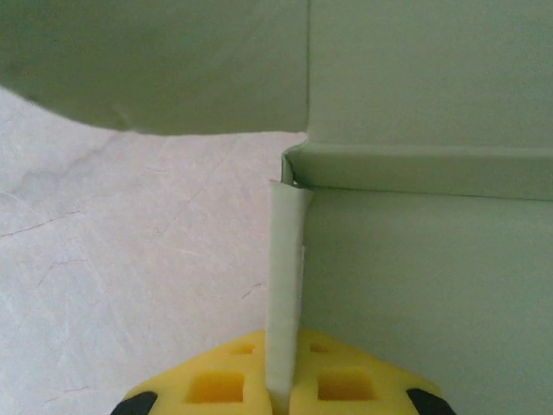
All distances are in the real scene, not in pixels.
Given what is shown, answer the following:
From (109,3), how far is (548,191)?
14.6cm

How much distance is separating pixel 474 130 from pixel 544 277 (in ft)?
0.15

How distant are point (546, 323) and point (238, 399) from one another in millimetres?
86

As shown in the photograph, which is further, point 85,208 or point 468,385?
point 85,208

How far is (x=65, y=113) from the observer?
12.5 centimetres

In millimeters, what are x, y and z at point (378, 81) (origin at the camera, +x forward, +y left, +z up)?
(111, -31, 38)

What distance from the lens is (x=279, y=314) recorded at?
0.236ft

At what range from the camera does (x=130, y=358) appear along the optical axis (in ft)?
0.38

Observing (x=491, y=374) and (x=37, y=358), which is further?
(x=37, y=358)

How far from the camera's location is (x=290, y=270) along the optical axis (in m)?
0.07

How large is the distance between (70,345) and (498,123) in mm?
148

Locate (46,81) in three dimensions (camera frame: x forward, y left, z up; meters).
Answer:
(0.126, 0.079, 0.043)

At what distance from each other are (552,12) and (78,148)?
0.483 ft

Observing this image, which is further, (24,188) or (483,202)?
(24,188)

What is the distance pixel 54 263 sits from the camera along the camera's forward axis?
0.12m

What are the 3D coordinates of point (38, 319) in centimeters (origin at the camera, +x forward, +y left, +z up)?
(12.2, 8.0, -3.8)

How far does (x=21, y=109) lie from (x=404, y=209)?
0.438 feet

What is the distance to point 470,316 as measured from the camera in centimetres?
10.3

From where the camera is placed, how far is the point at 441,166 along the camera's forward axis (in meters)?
0.10

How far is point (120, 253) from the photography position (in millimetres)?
118

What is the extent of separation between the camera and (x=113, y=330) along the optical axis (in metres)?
0.12
